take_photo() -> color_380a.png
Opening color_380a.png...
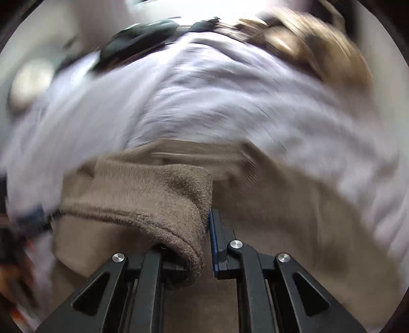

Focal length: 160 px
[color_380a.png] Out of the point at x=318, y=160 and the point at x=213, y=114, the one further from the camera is the point at x=213, y=114.
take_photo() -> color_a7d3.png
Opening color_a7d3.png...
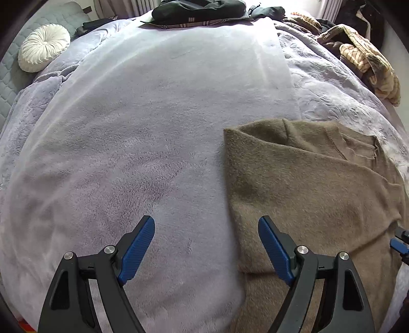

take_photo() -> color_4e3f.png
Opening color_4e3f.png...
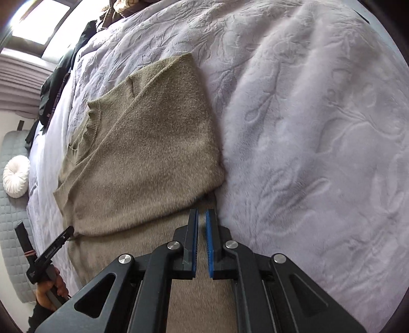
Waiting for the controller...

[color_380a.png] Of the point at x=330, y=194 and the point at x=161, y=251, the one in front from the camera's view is the point at x=161, y=251.
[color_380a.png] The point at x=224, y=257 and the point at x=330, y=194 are 0.198 meters apart.
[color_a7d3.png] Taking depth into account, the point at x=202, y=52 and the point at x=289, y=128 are 0.214 meters apart.
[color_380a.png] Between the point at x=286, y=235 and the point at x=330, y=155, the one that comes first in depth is the point at x=286, y=235.
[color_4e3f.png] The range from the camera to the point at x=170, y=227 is 0.147 meters.
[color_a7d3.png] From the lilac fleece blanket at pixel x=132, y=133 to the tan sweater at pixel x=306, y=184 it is 0.223 meters.
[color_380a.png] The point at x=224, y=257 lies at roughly 0.072 meters from the camera.
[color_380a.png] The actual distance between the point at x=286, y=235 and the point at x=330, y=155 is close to 0.154 meters.
